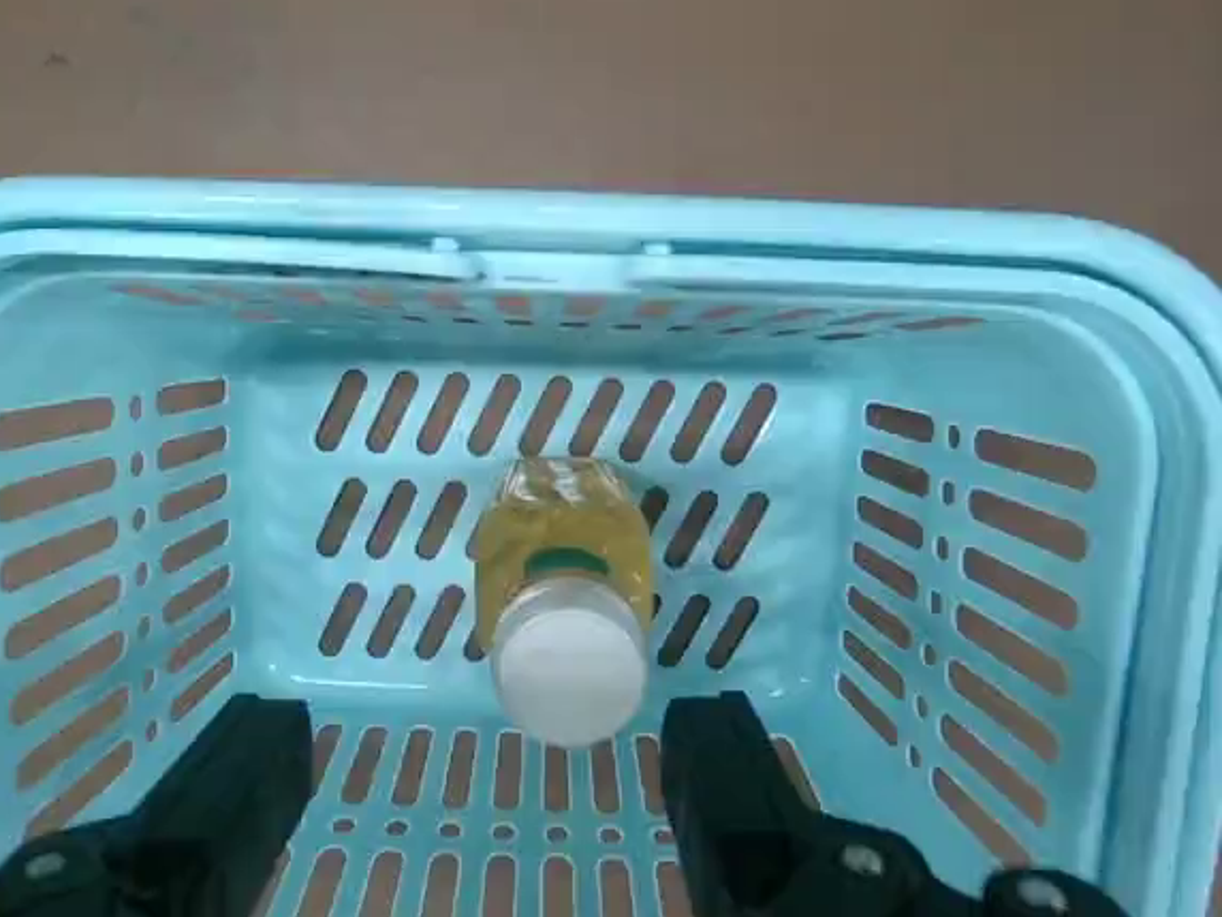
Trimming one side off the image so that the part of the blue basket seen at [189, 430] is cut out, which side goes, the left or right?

left

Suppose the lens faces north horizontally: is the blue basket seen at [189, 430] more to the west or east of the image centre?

west

